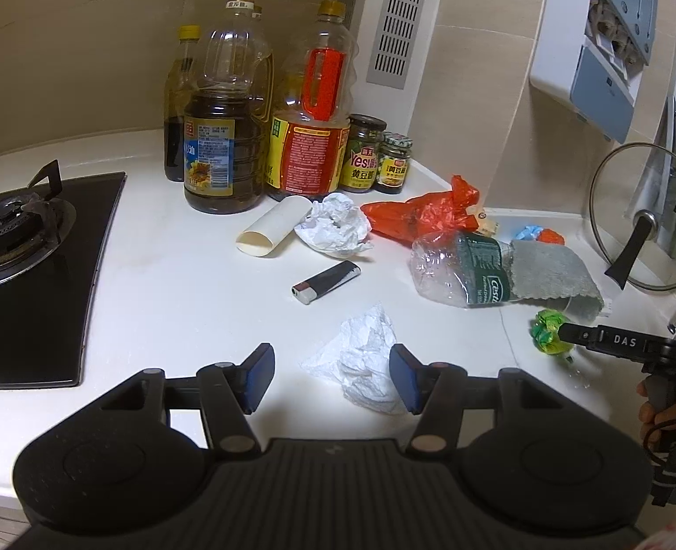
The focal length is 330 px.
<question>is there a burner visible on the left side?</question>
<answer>Yes, part of a black stove with a burner is at the left edge.</answer>
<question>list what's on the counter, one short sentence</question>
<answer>Bottles, two jars, a cardboard tube, crumpled tissues, a lighter, a red plastic bag, a clear plastic package and a green crumpled wrapper.</answer>
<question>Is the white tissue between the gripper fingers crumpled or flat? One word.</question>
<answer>Crumpled</answer>
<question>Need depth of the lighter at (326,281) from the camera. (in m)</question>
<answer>About 0.328 meters</answer>
